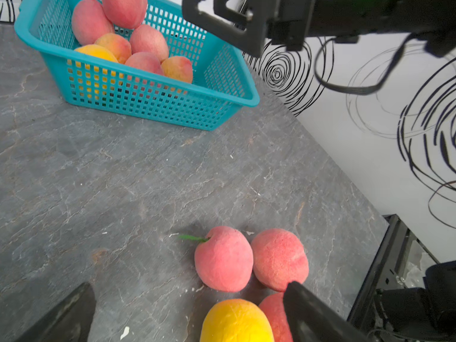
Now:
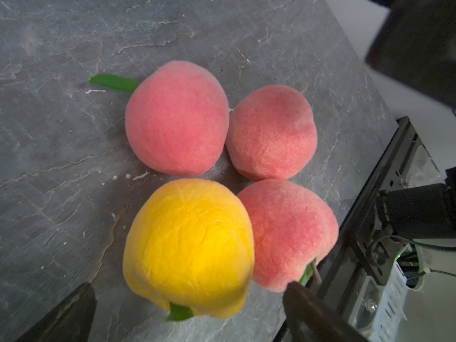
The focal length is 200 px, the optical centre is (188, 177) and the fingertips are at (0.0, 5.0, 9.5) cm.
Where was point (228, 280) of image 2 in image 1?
out of view
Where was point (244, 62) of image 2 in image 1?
[256, 196]
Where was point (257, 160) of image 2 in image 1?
[272, 279]
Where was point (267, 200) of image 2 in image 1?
[280, 311]
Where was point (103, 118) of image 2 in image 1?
[178, 251]
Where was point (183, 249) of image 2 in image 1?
out of view
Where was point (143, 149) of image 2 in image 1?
[207, 279]
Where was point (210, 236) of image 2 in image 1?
[252, 339]
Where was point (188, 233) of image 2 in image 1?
[241, 337]
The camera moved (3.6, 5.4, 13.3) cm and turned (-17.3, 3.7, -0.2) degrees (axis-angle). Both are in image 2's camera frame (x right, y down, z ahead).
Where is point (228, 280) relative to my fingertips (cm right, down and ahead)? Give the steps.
Same point in image 1: out of view, so can't triangulate
Estimated depth ≈ 8.7 cm
Right of the camera ≈ 1.7 cm
Down from the camera ≈ 4.2 cm
From the fingertips = (right, down, depth) − fingertips = (1.7, 4.2, 8.7) − (0.0, 5.0, 9.5) = (1.7, -0.8, -0.8) cm
If I closed now, would that point be between the fingertips? maybe
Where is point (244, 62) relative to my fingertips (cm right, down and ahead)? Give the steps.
Same point in image 1: (256, 196)
Lens distortion: small, but non-square pixels can throw off triangulation
Estimated depth ≈ 25.5 cm
Right of the camera ≈ 7.2 cm
Down from the camera ≈ -13.8 cm
From the fingertips = (right, down, depth) − fingertips = (7.2, -13.8, 25.5) − (0.0, 5.0, 9.5) = (7.2, -18.8, 16.0) cm
If I closed now, would that point be between the fingertips? no
